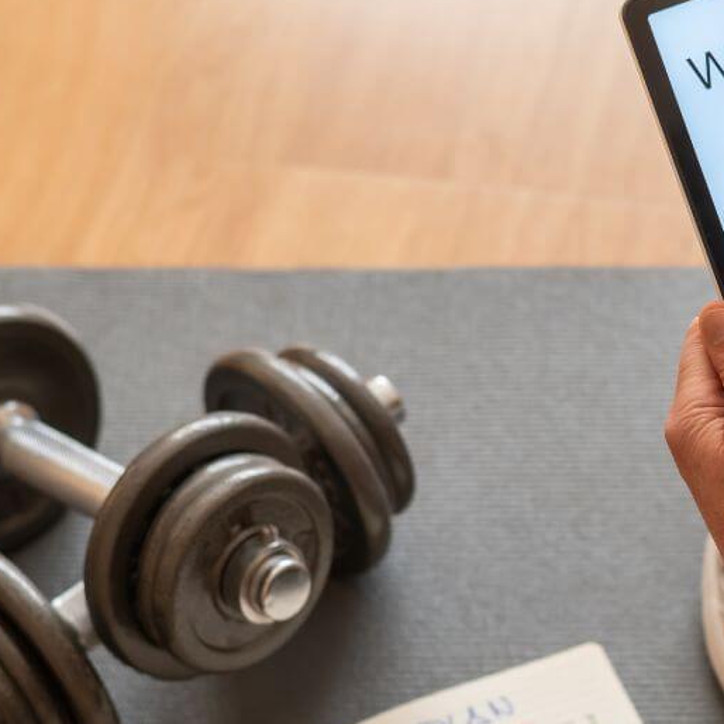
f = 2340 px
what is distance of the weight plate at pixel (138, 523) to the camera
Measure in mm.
1190 mm

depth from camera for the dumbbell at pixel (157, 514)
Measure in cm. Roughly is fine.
120 cm

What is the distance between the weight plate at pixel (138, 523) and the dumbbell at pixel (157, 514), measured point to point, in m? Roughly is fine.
0.01 m

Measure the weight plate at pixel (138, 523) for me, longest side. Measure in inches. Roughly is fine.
5 in

